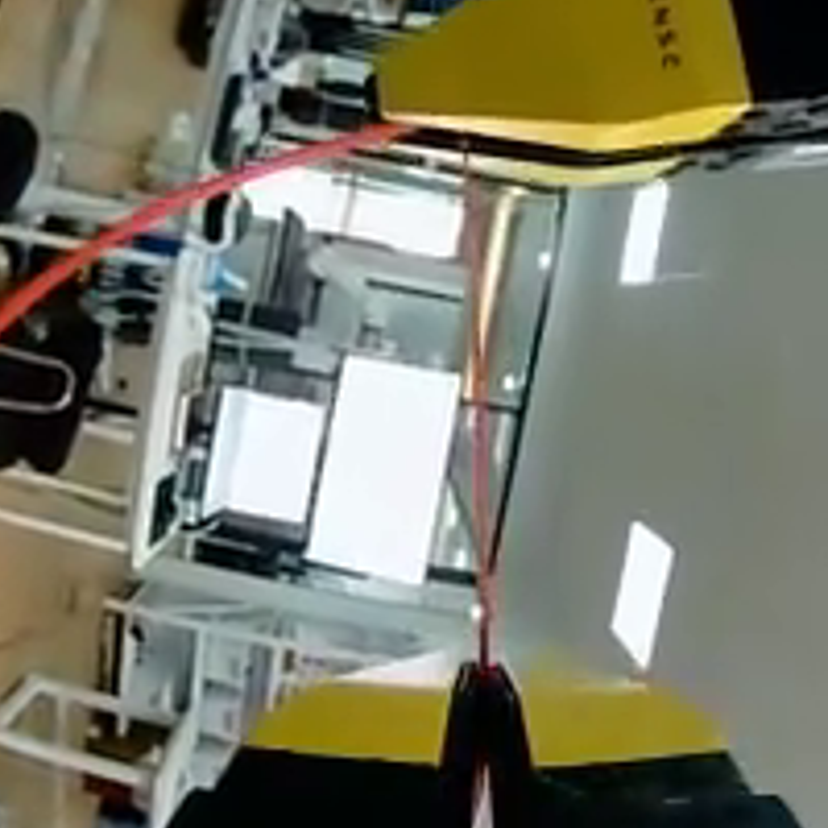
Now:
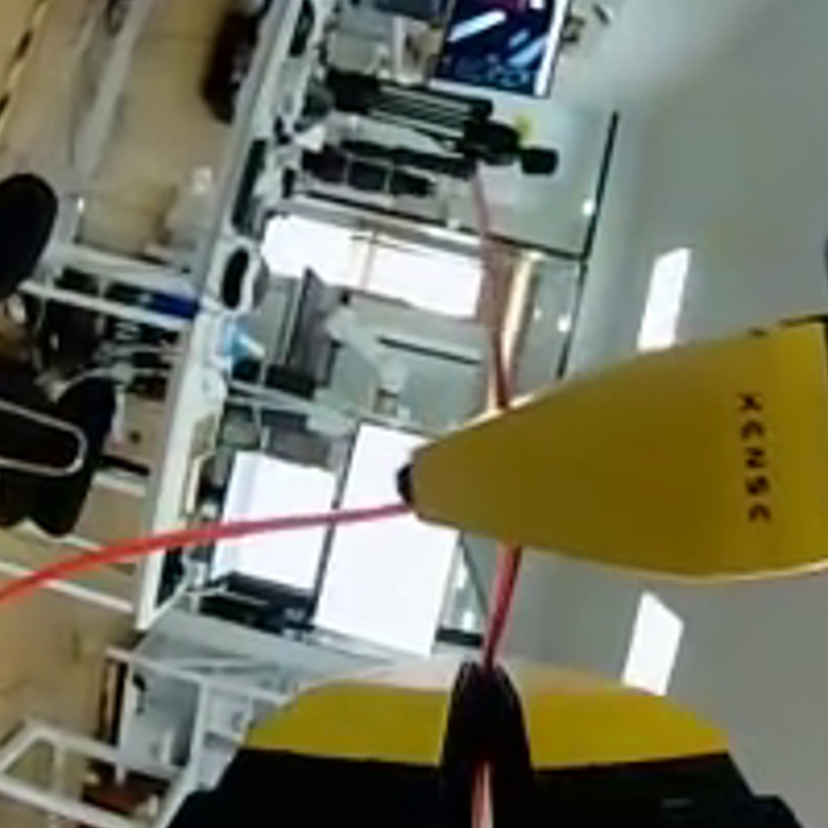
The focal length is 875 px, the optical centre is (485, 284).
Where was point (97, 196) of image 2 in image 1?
[76, 141]
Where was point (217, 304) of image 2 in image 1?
[199, 239]
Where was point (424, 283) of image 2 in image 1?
[405, 225]
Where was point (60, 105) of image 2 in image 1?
[36, 53]
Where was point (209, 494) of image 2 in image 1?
[197, 432]
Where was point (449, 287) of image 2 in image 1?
[430, 228]
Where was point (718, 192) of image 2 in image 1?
hidden
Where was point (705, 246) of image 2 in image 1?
[684, 175]
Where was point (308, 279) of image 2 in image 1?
[289, 219]
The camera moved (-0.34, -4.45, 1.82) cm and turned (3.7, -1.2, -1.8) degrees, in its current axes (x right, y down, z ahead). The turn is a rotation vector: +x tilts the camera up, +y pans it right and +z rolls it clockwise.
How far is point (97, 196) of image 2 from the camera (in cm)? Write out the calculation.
In image 1: (76, 141)
Lens distortion: too large to triangulate
Estimated depth ~ 304.6 cm
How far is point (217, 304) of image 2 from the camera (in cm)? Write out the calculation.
In image 1: (199, 239)
Lens distortion: too large to triangulate
Estimated depth ~ 203.1 cm
